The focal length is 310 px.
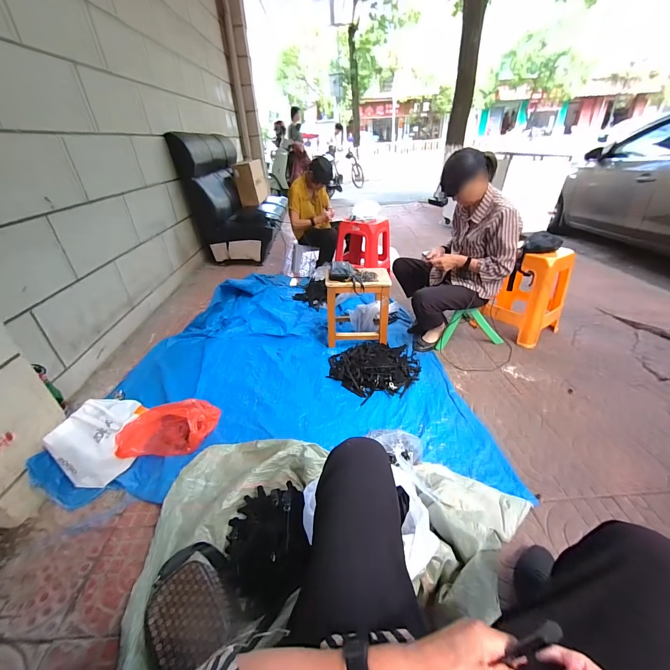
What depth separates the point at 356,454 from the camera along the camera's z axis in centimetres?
55.4

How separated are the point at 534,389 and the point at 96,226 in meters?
2.190

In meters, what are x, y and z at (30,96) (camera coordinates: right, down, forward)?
(-1.192, -0.933, 1.230)

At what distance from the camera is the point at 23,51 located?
3.934 ft

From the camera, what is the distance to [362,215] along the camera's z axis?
2.194 m

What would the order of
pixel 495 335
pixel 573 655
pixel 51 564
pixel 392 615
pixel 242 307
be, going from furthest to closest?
pixel 242 307
pixel 495 335
pixel 51 564
pixel 392 615
pixel 573 655

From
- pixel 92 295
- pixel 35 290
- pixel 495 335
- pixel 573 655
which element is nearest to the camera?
pixel 573 655

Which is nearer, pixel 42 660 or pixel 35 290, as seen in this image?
pixel 42 660

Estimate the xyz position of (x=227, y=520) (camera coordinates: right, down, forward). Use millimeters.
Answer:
(-297, 514, 869)

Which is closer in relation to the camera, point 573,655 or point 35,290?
point 573,655

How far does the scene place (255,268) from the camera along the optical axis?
8.974 ft

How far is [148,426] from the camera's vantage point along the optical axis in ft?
3.691

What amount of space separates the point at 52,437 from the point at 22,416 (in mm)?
99

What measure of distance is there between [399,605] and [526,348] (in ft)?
5.002

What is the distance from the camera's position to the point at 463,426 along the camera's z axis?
3.904ft

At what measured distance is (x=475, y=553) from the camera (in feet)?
2.153

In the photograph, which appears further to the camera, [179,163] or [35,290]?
[179,163]

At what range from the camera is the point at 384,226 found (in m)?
2.270

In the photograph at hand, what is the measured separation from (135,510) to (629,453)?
5.190 feet

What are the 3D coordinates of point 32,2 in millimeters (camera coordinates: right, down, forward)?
(-1184, -1302, 1229)

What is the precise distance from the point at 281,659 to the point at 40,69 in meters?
2.031

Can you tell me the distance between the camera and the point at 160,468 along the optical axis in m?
1.042

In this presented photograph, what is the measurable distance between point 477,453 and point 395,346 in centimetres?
70.5
